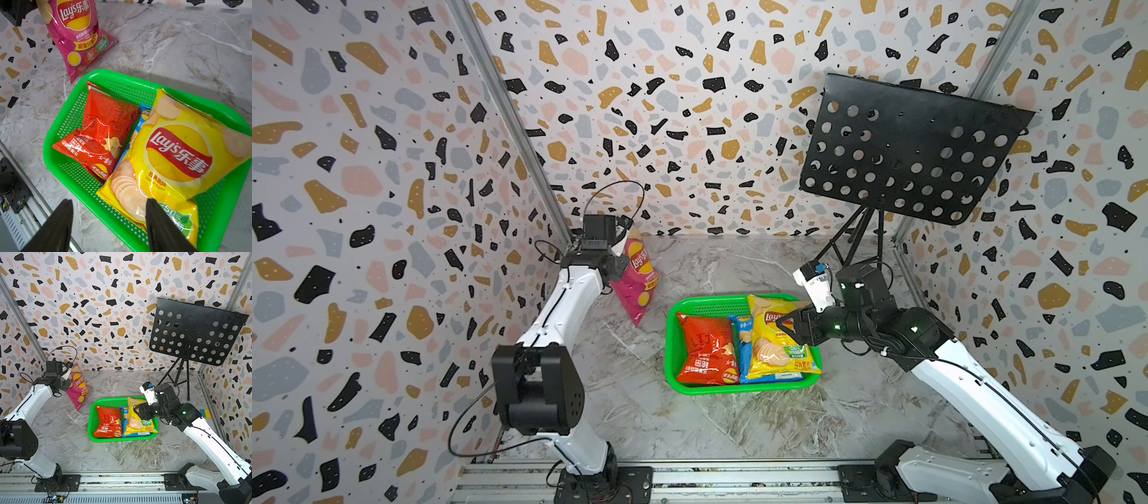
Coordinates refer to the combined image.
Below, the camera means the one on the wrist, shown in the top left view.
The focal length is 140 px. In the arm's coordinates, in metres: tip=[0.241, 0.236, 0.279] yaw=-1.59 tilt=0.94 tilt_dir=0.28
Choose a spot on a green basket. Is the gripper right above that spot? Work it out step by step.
Green basket: at (47, 165)
Going straight down, the gripper lands at: (141, 198)
Error right in the image ≈ -0.219 m
Error up in the image ≈ 0.058 m
Image right, in the arm's axes = (cos(yaw), sin(yaw)) = (cos(-1.59), sin(-1.59)) = (-0.019, -1.000)
Image up, in the arm's axes = (-sin(yaw), cos(yaw)) = (1.000, -0.019)
Move = error right × image right + error up × image up = -0.219 × (-0.019, -1.000) + 0.058 × (1.000, -0.019) = (0.062, 0.218) m
New position = tip + move = (0.241, 0.236) + (0.062, 0.218) = (0.303, 0.454) m
Length of the move = √(0.062² + 0.218²) = 0.227 m
Lined up (within 0.02 m)? 0.227 ≥ 0.02, so no
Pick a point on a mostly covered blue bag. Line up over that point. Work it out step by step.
Mostly covered blue bag: at (145, 111)
Going straight down, the gripper lands at: (141, 198)
Error right in the image ≈ 0.009 m
Error up in the image ≈ 0.167 m
Image right, in the arm's axes = (cos(yaw), sin(yaw)) = (cos(-1.59), sin(-1.59)) = (-0.019, -1.000)
Image up, in the arm's axes = (-sin(yaw), cos(yaw)) = (1.000, -0.019)
Move = error right × image right + error up × image up = 0.009 × (-0.019, -1.000) + 0.167 × (1.000, -0.019) = (0.167, -0.012) m
New position = tip + move = (0.241, 0.236) + (0.167, -0.012) = (0.408, 0.224) m
Length of the move = √(0.167² + (-0.012)²) = 0.167 m
Lined up already (within 0.02 m)? 0.167 ≥ 0.02, so no
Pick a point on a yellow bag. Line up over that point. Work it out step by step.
Yellow bag: at (179, 152)
Going straight down, the gripper lands at: (141, 198)
Error right in the image ≈ 0.057 m
Error up in the image ≈ 0.054 m
Image right, in the arm's axes = (cos(yaw), sin(yaw)) = (cos(-1.59), sin(-1.59)) = (-0.019, -1.000)
Image up, in the arm's axes = (-sin(yaw), cos(yaw)) = (1.000, -0.019)
Move = error right × image right + error up × image up = 0.057 × (-0.019, -1.000) + 0.054 × (1.000, -0.019) = (0.053, -0.058) m
New position = tip + move = (0.241, 0.236) + (0.053, -0.058) = (0.294, 0.178) m
Length of the move = √(0.053² + (-0.058)²) = 0.079 m
Lined up already (within 0.02 m)? 0.079 ≥ 0.02, so no
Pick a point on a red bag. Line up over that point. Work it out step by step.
Red bag: at (102, 135)
Going straight down, the gripper lands at: (141, 198)
Error right in the image ≈ -0.089 m
Error up in the image ≈ 0.119 m
Image right, in the arm's axes = (cos(yaw), sin(yaw)) = (cos(-1.59), sin(-1.59)) = (-0.019, -1.000)
Image up, in the arm's axes = (-sin(yaw), cos(yaw)) = (1.000, -0.019)
Move = error right × image right + error up × image up = -0.089 × (-0.019, -1.000) + 0.119 × (1.000, -0.019) = (0.121, 0.087) m
New position = tip + move = (0.241, 0.236) + (0.121, 0.087) = (0.362, 0.323) m
Length of the move = √(0.121² + 0.087²) = 0.149 m
Lined up already (within 0.02 m)? 0.149 ≥ 0.02, so no
